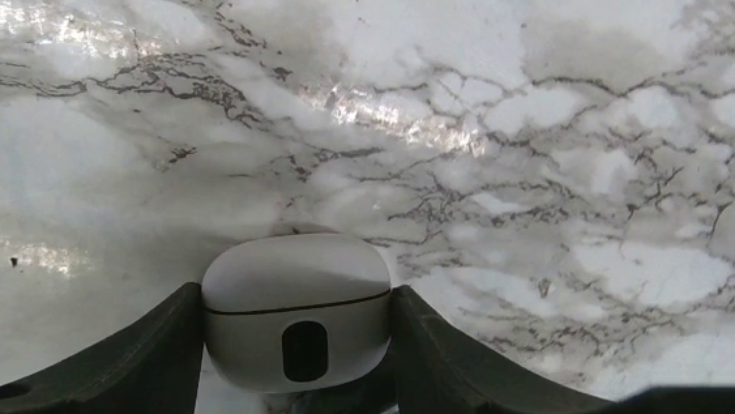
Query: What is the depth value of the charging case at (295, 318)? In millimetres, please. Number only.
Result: 133
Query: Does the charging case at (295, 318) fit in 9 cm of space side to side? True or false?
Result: True.
